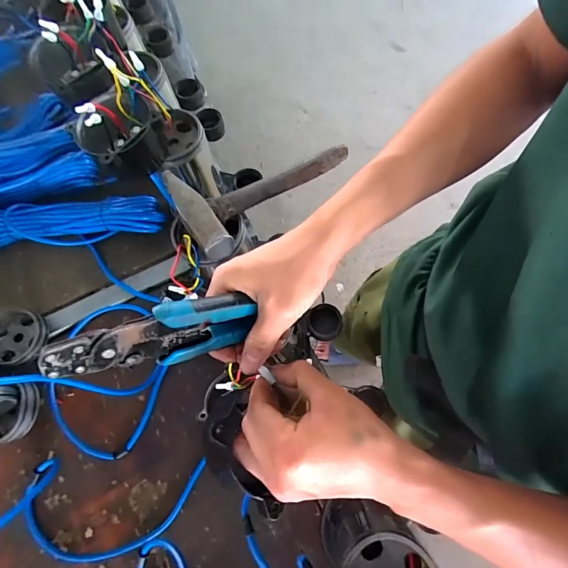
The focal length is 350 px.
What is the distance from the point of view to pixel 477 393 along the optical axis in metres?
0.289

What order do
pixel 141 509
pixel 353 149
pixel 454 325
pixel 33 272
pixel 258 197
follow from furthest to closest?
1. pixel 353 149
2. pixel 33 272
3. pixel 141 509
4. pixel 258 197
5. pixel 454 325

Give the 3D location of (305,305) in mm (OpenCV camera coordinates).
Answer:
(17, 16, 261)

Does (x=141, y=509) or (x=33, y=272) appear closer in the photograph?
(x=141, y=509)

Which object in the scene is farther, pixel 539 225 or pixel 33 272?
pixel 33 272

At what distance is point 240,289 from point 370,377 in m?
1.148

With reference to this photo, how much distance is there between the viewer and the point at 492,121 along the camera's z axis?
283 millimetres

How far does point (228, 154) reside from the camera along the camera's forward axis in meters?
2.009

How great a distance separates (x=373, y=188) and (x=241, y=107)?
184.1 centimetres

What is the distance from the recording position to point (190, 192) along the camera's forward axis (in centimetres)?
42.6

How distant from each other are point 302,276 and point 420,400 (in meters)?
0.226

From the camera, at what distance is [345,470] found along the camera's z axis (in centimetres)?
23.0

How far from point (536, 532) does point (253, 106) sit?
6.692 feet

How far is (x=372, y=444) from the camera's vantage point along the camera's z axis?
233mm

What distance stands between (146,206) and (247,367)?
0.459 m

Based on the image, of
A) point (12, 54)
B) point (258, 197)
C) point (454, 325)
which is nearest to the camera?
point (454, 325)

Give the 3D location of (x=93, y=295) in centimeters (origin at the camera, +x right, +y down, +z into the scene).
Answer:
(-32.4, 2.0, 62.5)

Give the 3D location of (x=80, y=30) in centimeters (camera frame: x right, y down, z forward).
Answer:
(-27.1, -34.0, 49.4)

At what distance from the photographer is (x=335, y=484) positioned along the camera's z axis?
22.8cm

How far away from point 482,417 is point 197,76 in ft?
6.718

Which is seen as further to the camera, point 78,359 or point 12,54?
point 12,54

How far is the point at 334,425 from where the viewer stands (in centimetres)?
23.7

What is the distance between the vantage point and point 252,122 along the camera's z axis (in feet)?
6.297
